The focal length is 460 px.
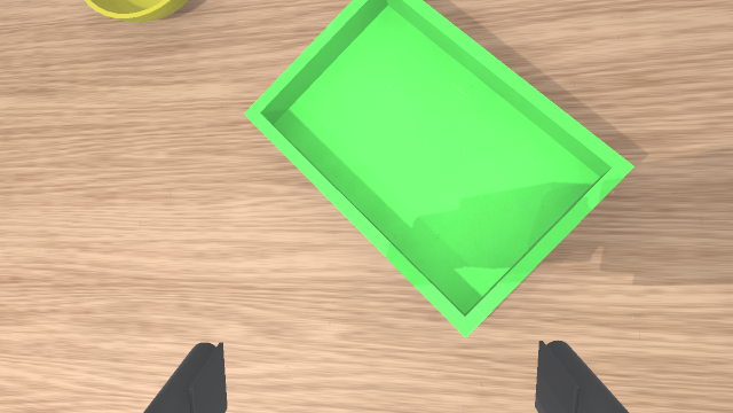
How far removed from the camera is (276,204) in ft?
0.881

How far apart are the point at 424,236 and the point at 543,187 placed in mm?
66

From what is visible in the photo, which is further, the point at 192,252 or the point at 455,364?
the point at 192,252

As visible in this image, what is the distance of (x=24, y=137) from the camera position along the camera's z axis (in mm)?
313

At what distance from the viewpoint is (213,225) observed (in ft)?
0.900

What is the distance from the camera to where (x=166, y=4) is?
0.273 m

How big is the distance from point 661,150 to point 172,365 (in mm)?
288

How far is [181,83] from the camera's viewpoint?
0.968 feet

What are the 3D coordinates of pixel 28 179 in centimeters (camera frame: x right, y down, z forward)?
(-22.5, -1.8, 30.7)

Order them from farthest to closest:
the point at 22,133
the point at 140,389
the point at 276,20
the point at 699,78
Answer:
the point at 22,133 → the point at 276,20 → the point at 140,389 → the point at 699,78

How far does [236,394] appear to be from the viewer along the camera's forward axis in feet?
0.837

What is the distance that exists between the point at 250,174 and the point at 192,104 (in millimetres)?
62

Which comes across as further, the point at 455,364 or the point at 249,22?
the point at 249,22

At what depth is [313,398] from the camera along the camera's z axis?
0.808 feet

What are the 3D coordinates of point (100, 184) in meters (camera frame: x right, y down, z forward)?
(-0.170, -0.014, 0.295)

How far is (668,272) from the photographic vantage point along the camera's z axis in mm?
223

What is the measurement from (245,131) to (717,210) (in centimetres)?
25.4
